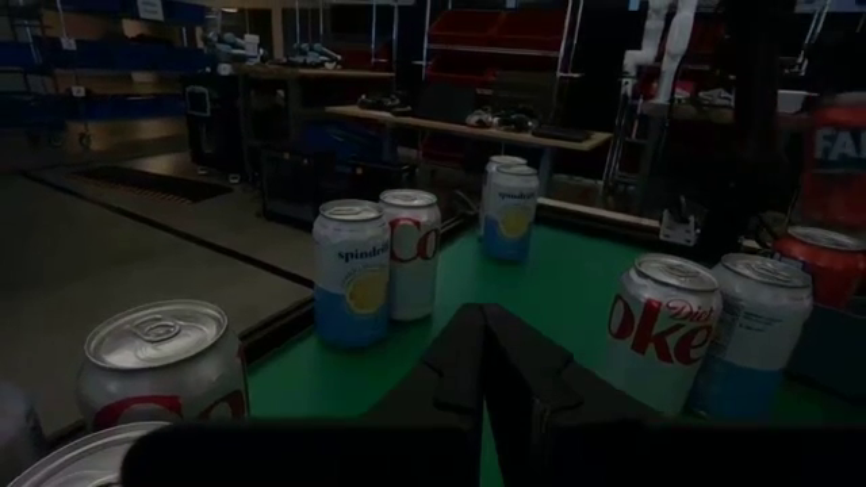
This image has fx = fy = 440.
The lemon can near (349, 227) is roughly 59 millimeters across.
The object referred to as the lemon can near (349, 227) is roughly 126 millimeters long.
The image puts the silver can near (413, 217) at a depth of 393 millimeters.
From the viewpoint of this photo, the lemon can near (349, 227) is 347 millimeters away.
